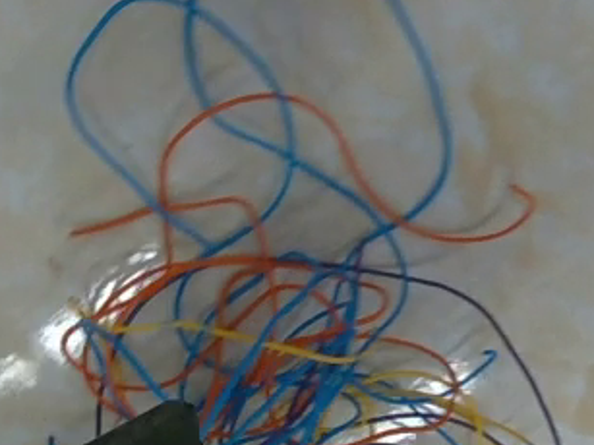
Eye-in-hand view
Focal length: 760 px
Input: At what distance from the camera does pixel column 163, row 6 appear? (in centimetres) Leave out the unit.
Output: 26.1
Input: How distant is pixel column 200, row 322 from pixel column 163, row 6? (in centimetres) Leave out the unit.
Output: 10.6
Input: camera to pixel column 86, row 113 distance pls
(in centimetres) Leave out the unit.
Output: 26.5
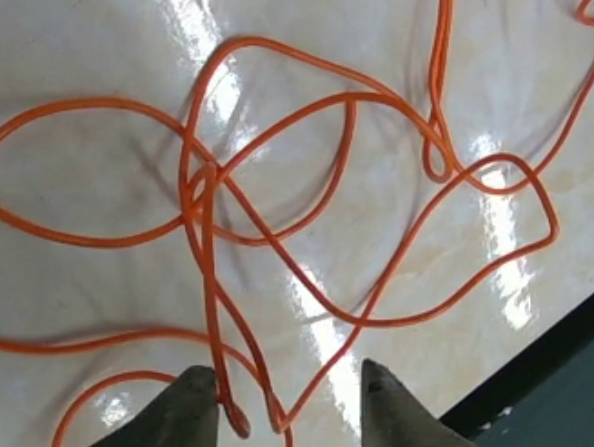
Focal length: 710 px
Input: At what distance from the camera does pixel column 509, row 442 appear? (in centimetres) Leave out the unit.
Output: 26.2
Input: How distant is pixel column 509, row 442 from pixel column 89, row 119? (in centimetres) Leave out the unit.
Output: 19.9
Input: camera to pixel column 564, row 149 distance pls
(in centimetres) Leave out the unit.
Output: 22.3
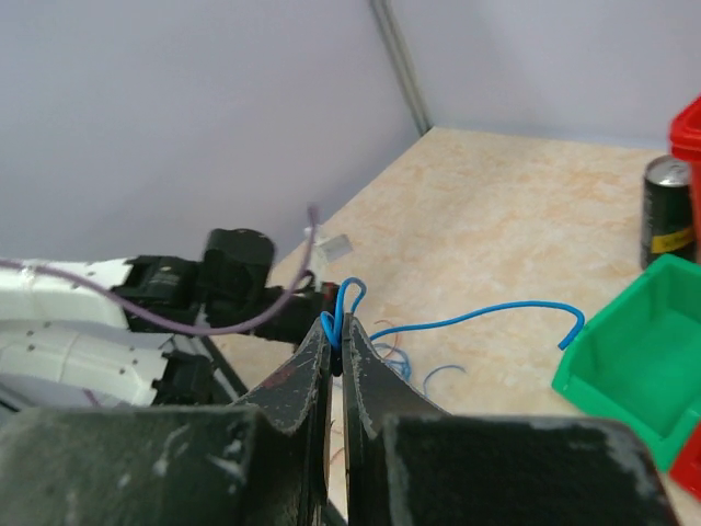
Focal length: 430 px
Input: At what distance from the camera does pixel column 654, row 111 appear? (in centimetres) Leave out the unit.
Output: 64.5
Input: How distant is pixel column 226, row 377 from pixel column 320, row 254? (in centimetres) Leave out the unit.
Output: 35.7
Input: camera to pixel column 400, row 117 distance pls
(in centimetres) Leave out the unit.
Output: 103.3
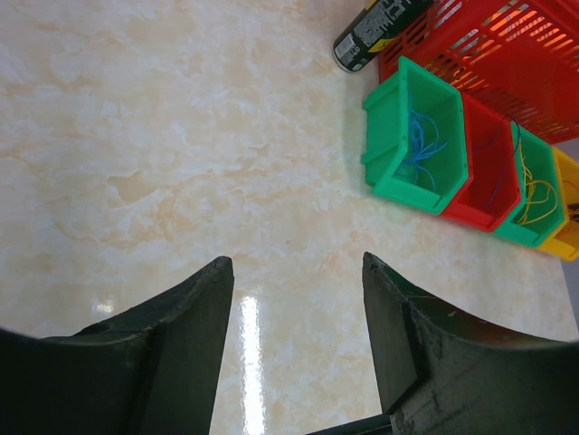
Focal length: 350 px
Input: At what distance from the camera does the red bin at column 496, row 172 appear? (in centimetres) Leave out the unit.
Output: 55.5
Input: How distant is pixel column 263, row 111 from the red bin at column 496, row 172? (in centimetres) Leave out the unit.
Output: 38.3
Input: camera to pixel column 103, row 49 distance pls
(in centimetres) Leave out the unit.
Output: 34.9
